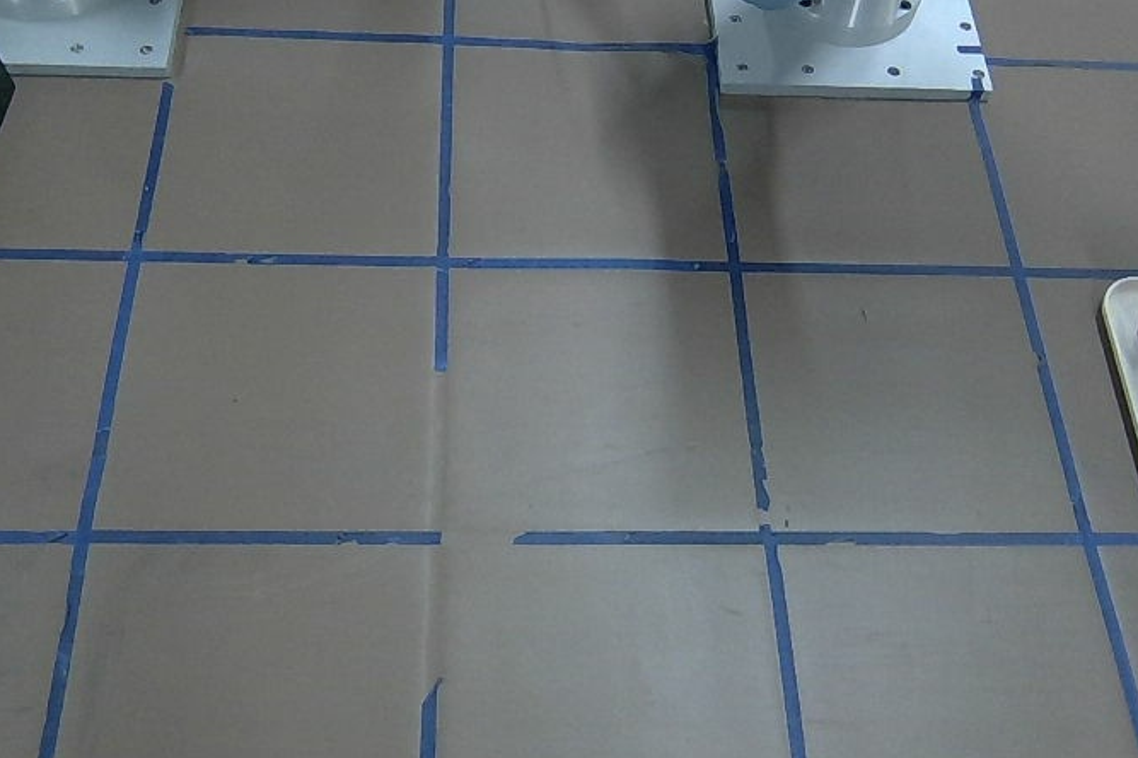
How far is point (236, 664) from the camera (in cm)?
80.2
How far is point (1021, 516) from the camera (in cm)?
88.0
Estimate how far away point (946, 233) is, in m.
1.01
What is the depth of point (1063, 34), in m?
1.14
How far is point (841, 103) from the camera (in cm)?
108.2
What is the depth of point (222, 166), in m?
1.01
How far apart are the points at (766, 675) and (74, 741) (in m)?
0.46
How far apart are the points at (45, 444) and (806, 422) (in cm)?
56.9
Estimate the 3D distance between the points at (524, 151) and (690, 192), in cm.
14.8
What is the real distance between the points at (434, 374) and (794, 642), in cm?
32.9
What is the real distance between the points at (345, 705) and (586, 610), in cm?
17.6
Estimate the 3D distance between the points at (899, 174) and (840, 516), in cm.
33.6
